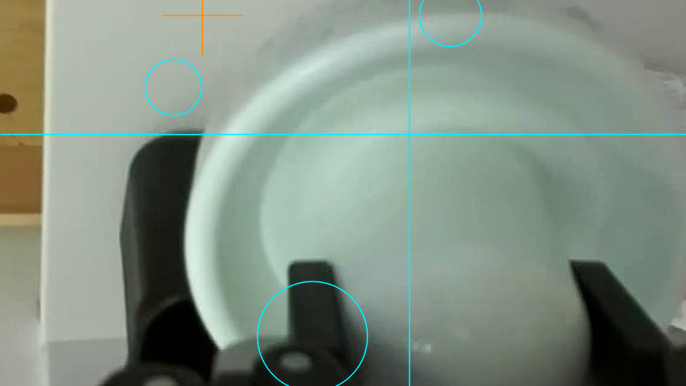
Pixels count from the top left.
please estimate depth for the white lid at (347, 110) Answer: 16.1 cm
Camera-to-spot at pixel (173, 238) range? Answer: 49.9 cm
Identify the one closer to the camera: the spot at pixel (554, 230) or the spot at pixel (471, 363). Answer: the spot at pixel (471, 363)
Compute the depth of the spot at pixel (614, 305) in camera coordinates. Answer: 14.9 cm
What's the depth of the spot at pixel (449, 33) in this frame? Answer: 15.0 cm
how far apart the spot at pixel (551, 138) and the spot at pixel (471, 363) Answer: 4.9 cm
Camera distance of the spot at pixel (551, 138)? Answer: 16.4 cm
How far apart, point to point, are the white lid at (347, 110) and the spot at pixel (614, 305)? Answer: 5.6 cm
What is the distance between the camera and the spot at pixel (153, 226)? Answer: 51.4 cm
